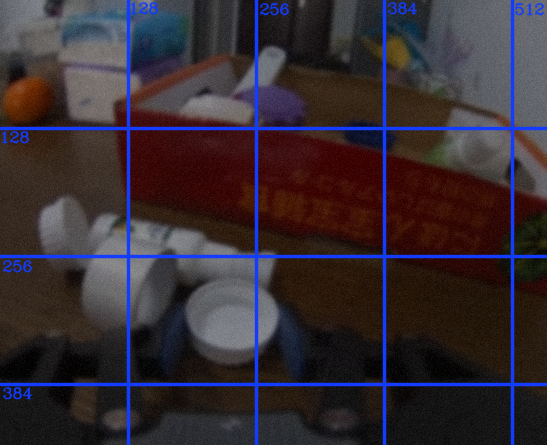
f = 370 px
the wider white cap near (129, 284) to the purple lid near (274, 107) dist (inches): 6.9
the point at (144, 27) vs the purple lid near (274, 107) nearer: purple lid near (274, 107)
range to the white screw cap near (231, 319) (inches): 5.7
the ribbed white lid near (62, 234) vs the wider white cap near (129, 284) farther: ribbed white lid
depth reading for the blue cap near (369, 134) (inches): 15.0
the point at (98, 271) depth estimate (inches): 5.2
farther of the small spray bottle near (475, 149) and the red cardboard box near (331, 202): red cardboard box
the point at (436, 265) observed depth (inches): 8.8
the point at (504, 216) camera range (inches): 7.5
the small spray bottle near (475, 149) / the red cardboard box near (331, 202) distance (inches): 3.5
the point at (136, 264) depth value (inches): 5.3
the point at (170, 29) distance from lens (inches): 14.8
